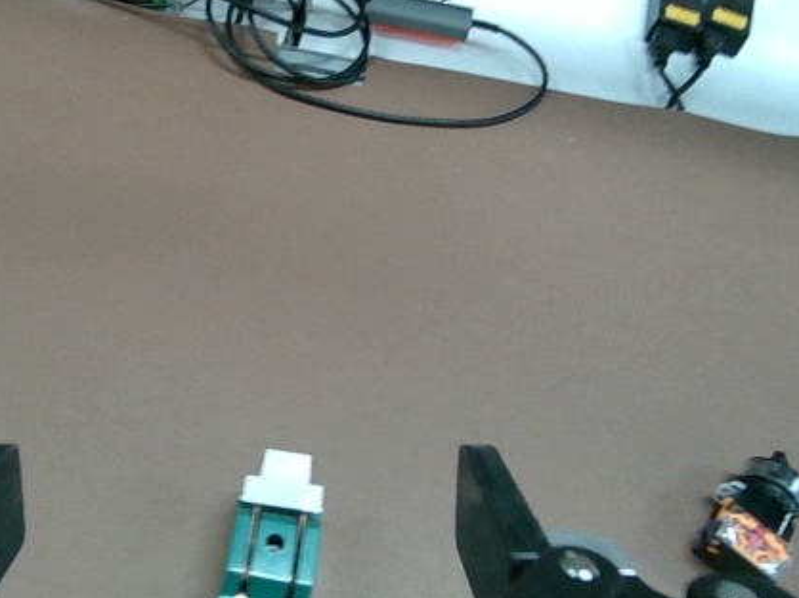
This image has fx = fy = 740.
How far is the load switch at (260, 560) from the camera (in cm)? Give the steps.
Actual span ≈ 4.0 cm
Opposite edges: (228, 556), (315, 567)
Span in pixels = √((315 - 228)² + (567 - 556)²) = 88 px
Depth = focal length · actual span / span in pixels = 740 · 4.0 / 88 = 33.6 cm
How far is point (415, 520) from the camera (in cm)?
40.1
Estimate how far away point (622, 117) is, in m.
0.635
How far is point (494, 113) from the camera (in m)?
0.619
